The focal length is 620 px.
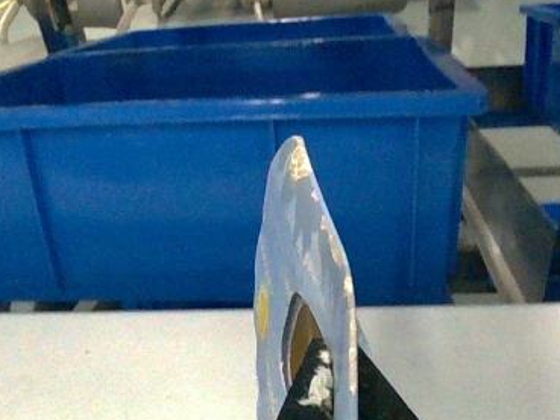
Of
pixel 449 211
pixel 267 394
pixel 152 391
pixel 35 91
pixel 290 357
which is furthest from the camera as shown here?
pixel 35 91

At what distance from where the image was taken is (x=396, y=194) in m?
0.452

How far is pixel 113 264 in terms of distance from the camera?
504 millimetres

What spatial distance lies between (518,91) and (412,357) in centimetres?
81.8

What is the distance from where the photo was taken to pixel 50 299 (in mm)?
520

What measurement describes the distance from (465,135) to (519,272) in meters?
0.184

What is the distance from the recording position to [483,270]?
62.7 cm

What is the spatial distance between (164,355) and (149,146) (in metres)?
0.158

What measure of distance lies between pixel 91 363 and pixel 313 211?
0.327 metres

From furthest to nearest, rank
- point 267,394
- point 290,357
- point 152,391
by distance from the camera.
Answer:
point 152,391 → point 267,394 → point 290,357

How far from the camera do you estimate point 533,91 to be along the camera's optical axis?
0.999m

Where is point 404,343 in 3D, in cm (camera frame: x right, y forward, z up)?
(7.8, 38.1, -8.4)

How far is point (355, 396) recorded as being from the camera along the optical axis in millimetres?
79

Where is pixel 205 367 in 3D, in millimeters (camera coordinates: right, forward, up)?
(-47, 381, -99)

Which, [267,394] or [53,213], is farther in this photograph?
[53,213]

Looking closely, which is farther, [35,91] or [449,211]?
[35,91]

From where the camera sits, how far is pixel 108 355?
0.398 meters

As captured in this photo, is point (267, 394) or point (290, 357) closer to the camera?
point (290, 357)

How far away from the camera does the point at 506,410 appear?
0.335 metres

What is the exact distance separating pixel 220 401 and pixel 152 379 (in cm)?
4.9

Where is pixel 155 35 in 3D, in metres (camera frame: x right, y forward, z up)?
(-0.219, 1.080, 0.307)

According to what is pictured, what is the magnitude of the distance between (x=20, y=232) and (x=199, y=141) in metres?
0.174

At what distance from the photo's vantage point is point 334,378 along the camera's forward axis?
0.280 ft
